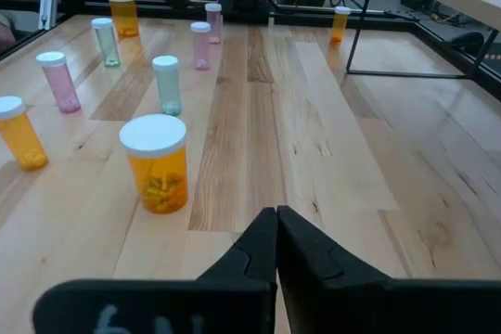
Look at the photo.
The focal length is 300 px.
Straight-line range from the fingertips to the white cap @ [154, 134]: 5.1 inches.
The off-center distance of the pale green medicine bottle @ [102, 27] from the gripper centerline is 8.2 inches left.
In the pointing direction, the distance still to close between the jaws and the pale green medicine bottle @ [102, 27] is 13.7 inches.
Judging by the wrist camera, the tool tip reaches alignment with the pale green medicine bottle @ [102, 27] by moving up.
